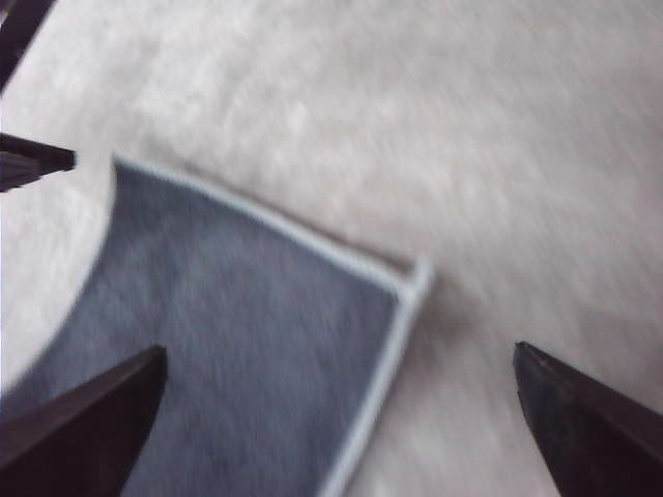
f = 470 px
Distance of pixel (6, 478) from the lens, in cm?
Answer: About 6.6 centimetres.
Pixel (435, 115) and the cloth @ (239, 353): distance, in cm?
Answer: About 14.8 centimetres.
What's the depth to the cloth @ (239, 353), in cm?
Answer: About 23.2 centimetres.
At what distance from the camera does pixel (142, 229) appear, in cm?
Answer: About 31.0 centimetres.
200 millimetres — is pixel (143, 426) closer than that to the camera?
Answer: Yes.
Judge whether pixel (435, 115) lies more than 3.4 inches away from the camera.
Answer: Yes.
